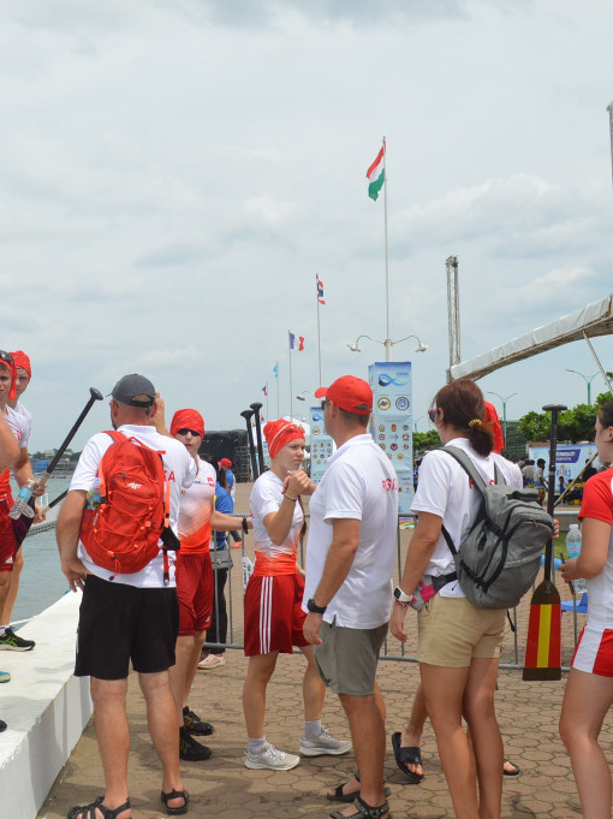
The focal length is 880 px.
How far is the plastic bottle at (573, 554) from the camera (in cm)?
420.5
